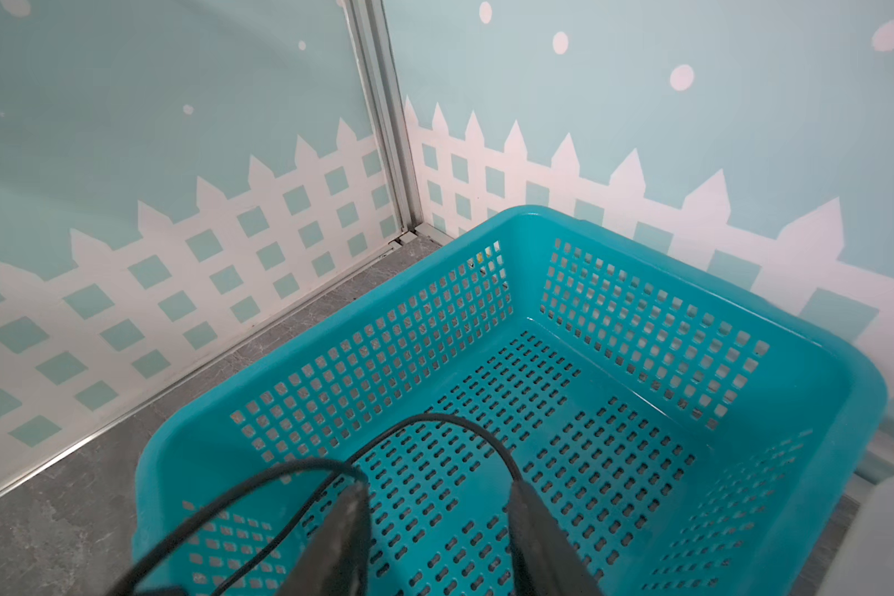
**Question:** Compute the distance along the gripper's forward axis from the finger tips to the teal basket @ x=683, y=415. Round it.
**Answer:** 0.15 m

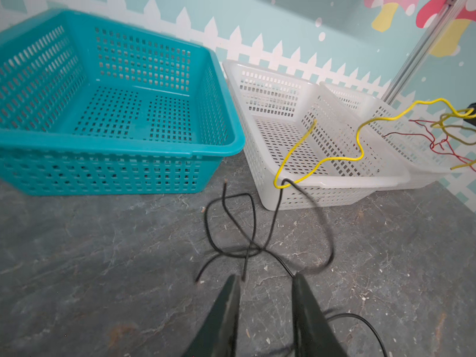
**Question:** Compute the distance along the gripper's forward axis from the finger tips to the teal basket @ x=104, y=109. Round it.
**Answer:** 0.30 m

